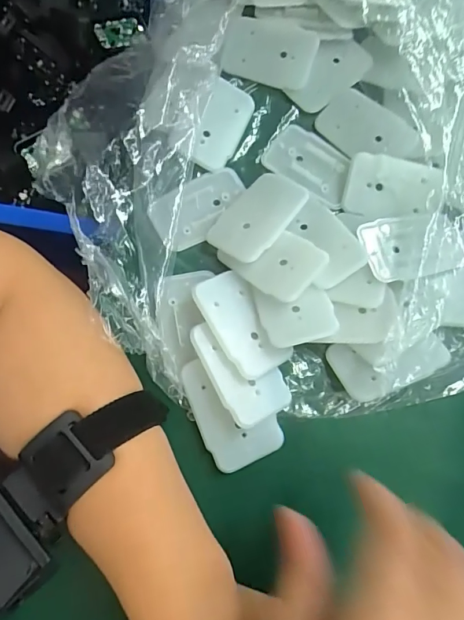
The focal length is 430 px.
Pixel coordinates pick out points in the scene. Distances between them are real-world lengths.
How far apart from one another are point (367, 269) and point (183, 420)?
148 millimetres

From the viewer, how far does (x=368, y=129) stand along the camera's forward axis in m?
0.301

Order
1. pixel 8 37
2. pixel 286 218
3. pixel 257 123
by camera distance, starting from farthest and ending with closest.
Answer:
pixel 8 37 → pixel 257 123 → pixel 286 218

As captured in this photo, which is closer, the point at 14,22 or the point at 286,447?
the point at 286,447

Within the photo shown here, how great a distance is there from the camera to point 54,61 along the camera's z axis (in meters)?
0.464

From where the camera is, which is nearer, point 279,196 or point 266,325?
point 266,325

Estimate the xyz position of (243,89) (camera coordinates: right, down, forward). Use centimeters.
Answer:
(0.8, -16.3, 31.4)

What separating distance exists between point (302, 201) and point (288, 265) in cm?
4.5

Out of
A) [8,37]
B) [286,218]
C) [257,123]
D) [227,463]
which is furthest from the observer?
[8,37]

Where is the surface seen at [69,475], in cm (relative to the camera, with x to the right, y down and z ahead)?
(-7.4, 7.5, 19.4)

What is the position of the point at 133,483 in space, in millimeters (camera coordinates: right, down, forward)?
(-47, 82, 202)

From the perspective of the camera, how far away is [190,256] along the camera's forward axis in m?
0.287

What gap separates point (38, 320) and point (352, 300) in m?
0.182

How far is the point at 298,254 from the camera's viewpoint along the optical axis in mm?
268

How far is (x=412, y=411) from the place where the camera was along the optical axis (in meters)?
0.264

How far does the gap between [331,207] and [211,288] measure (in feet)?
0.344

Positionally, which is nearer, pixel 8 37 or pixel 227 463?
pixel 227 463

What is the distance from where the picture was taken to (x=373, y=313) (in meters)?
0.264

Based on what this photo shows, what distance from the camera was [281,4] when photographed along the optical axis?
307 mm

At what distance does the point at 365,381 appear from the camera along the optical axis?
257 millimetres

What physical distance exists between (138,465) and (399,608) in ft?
0.400

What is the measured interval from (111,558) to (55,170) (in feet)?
0.690

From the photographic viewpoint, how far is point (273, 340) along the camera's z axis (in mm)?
254
